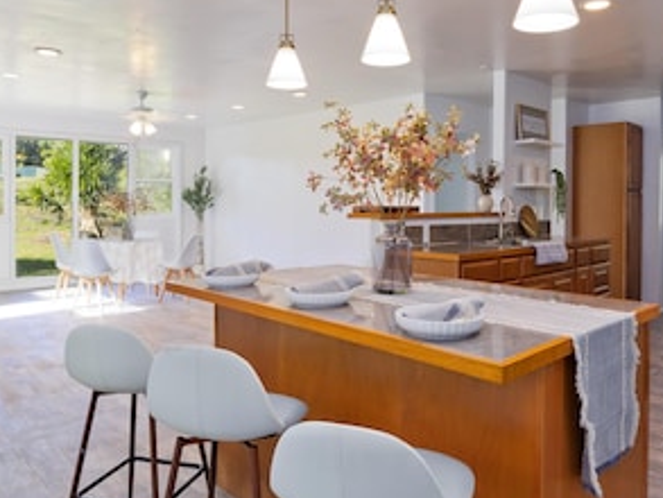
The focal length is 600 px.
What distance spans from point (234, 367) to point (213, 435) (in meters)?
0.22

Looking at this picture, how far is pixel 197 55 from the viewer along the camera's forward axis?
199 inches

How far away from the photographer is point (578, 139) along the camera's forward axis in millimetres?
6696

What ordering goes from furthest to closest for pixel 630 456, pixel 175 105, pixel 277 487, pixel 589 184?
pixel 175 105 > pixel 589 184 > pixel 630 456 > pixel 277 487

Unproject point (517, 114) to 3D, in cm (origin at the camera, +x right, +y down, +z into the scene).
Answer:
(183, -133, 566)

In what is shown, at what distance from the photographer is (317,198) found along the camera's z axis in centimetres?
842

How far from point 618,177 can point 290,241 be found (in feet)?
14.9

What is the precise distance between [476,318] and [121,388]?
1308mm

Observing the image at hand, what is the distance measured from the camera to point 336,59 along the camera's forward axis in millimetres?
5173

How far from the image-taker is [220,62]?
5.33 m

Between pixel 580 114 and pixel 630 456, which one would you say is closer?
pixel 630 456

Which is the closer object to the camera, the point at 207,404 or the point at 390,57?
the point at 207,404

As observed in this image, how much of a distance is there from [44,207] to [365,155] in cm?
781

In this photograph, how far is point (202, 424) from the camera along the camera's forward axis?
1730mm

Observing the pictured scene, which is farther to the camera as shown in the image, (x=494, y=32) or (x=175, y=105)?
(x=175, y=105)

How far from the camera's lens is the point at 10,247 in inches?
334

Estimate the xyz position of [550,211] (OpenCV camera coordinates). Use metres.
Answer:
(2.42, -0.43, 6.40)

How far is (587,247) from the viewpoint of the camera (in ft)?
18.4

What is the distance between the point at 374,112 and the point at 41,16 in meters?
4.34

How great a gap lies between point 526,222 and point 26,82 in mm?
5262

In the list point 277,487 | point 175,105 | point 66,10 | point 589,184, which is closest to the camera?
point 277,487

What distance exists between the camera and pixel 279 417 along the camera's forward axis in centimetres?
179

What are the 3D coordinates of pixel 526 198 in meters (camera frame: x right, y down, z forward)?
(2.04, -0.54, 6.08)
